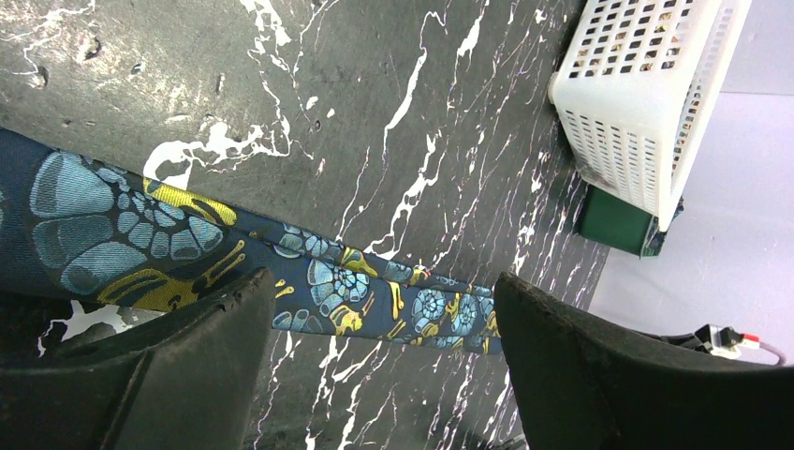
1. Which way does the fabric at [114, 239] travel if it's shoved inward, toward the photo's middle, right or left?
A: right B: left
A
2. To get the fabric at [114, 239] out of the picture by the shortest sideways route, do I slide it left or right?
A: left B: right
A
